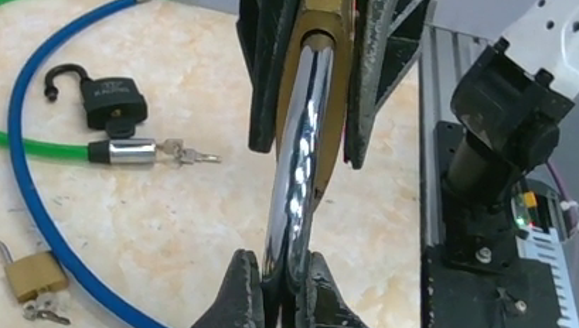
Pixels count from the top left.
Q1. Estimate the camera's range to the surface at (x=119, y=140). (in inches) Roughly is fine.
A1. 21 in or so.

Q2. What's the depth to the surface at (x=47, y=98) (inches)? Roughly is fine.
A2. It's 23 in away.

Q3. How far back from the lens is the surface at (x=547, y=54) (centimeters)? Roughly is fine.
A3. Maybe 48 cm.

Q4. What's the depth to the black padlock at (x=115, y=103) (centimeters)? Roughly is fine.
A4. Roughly 57 cm.

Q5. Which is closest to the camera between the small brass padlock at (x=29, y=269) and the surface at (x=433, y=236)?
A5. It looks like the small brass padlock at (x=29, y=269) is nearer.

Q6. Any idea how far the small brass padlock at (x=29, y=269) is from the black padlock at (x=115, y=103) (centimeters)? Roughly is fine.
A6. Around 19 cm.

